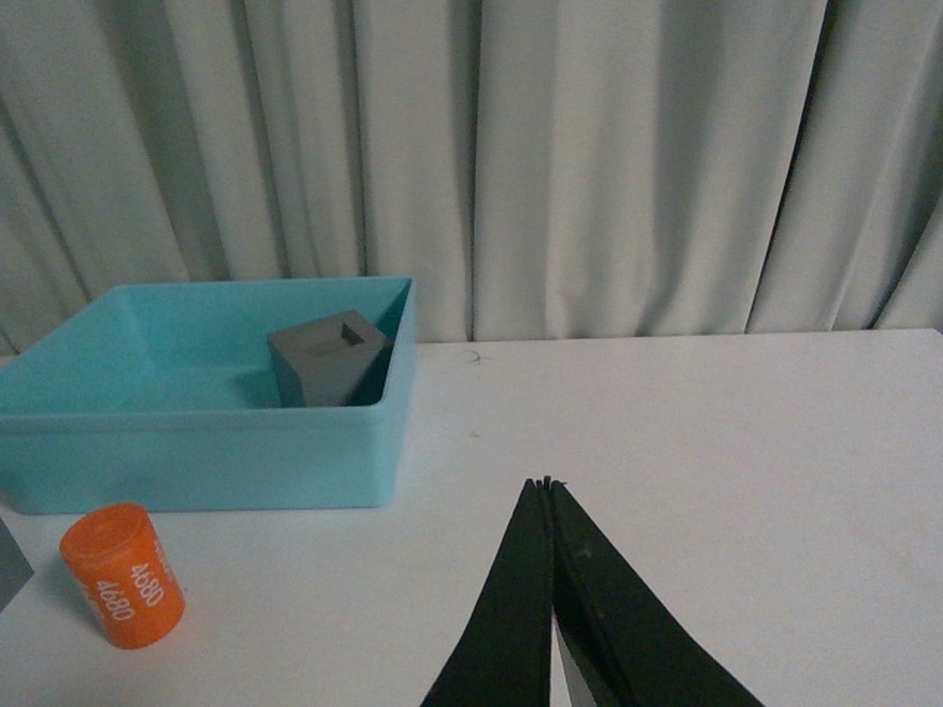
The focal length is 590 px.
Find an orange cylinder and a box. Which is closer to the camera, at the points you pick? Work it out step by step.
Orange cylinder: pixel (112, 553), depth: about 32.7 cm
Box: pixel (133, 391), depth: about 61.6 cm
Comparison: 32.7 < 61.6
Closer to the camera: orange cylinder
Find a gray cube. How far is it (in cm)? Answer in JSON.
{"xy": [329, 360], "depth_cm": 49.8}
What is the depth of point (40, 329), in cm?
69.0
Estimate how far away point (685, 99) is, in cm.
54.7
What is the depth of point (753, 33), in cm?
50.0
